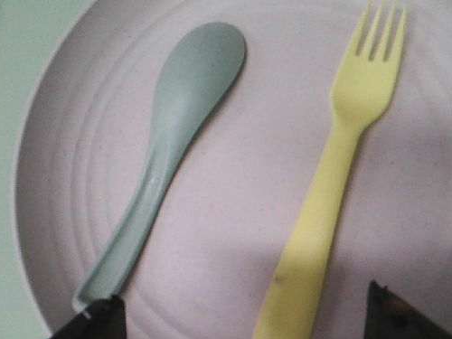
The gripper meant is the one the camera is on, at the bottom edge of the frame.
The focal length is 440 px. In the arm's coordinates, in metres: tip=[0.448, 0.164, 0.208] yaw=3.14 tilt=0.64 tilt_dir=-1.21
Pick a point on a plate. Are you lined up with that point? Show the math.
Plate: at (432, 225)
Where the gripper would land if it went straight down: (289, 321)
Gap right in the picture ≈ 0.059 m
Gap up in the picture ≈ 0.038 m
Picture right, in the arm's axes = (cos(yaw), sin(yaw)) = (cos(3.14), sin(3.14)) = (-1.000, 0.002)
Picture up, in the arm's axes = (-sin(yaw), cos(yaw)) = (-0.002, -1.000)
Move = gap right · picture right + gap up · picture up = 0.059 · (-1.000, 0.002) + 0.038 · (-0.002, -1.000) = (-0.059, -0.038) m
Target = tip + move = (0.448, 0.164) + (-0.059, -0.038) = (0.389, 0.126) m
Distance to move = √((-0.059)² + (-0.038)²) = 0.070 m
Lined up (within 0.02 m)? 0.070 ≥ 0.02, so no
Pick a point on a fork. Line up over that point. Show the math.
Fork: at (364, 83)
Where the gripper would land if it went straight down: (289, 321)
Gap right in the picture ≈ 0.038 m
Gap up in the picture ≈ 0.100 m
Picture right, in the arm's axes = (cos(yaw), sin(yaw)) = (cos(3.14), sin(3.14)) = (-1.000, 0.002)
Picture up, in the arm's axes = (-sin(yaw), cos(yaw)) = (-0.002, -1.000)
Move = gap right · picture right + gap up · picture up = 0.038 · (-1.000, 0.002) + 0.100 · (-0.002, -1.000) = (-0.038, -0.100) m
Target = tip + move = (0.448, 0.164) + (-0.038, -0.100) = (0.410, 0.064) m
Distance to move = √((-0.038)² + (-0.100)²) = 0.107 m
Lined up before the move (within 0.02 m)? 0.107 ≥ 0.02, so no
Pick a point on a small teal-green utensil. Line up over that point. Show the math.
Small teal-green utensil: at (203, 65)
Where the gripper would land if it went straight down: (289, 321)
Gap right in the picture ≈ -0.032 m
Gap up in the picture ≈ 0.114 m
Picture right, in the arm's axes = (cos(yaw), sin(yaw)) = (cos(3.14), sin(3.14)) = (-1.000, 0.002)
Picture up, in the arm's axes = (-sin(yaw), cos(yaw)) = (-0.002, -1.000)
Move = gap right · picture right + gap up · picture up = -0.032 · (-1.000, 0.002) + 0.114 · (-0.002, -1.000) = (0.032, -0.114) m
Target = tip + move = (0.448, 0.164) + (0.032, -0.114) = (0.480, 0.050) m
Distance to move = √(0.032² + (-0.114)²) = 0.118 m
Lined up before the move (within 0.02 m)? 0.118 ≥ 0.02, so no
